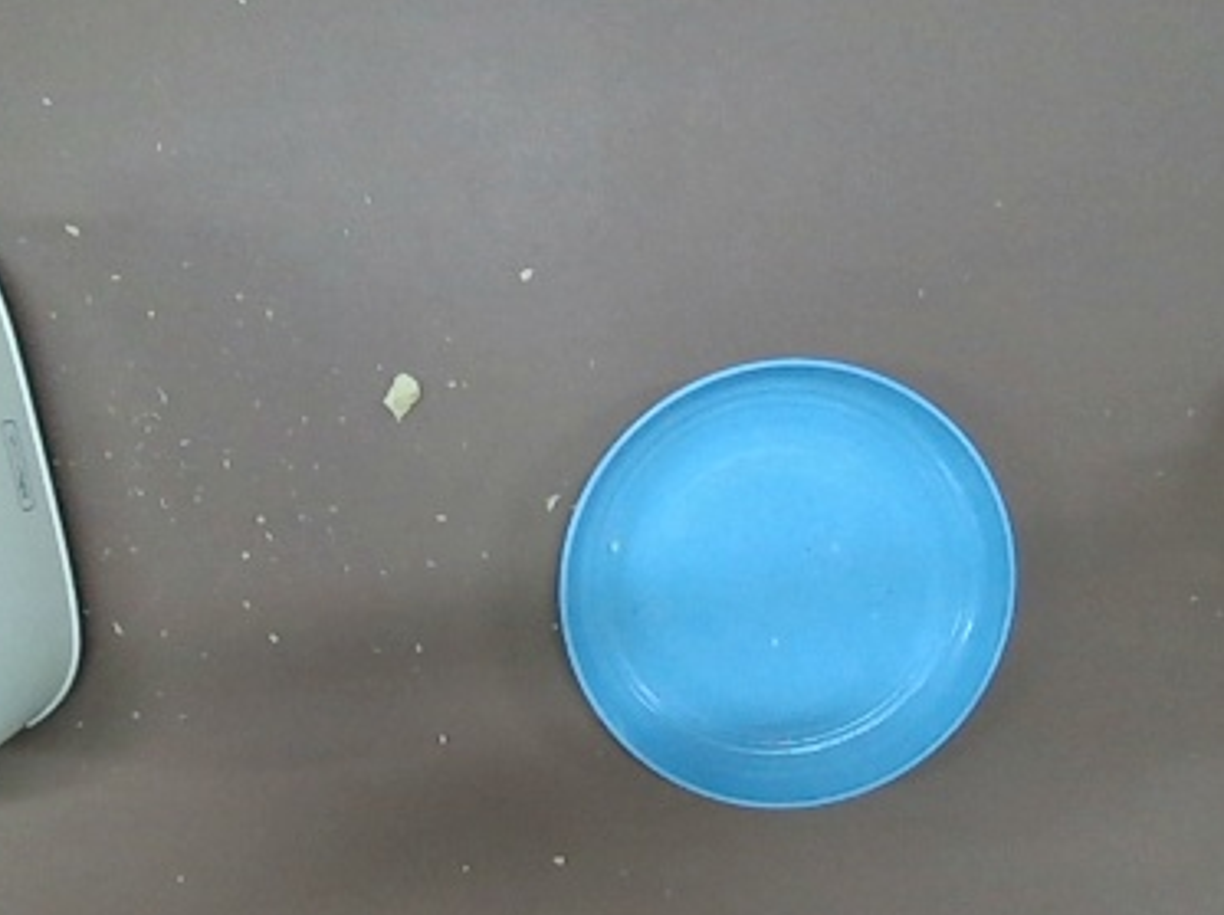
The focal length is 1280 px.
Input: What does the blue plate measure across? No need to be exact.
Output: about 197 millimetres
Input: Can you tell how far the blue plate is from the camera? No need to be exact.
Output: about 567 millimetres
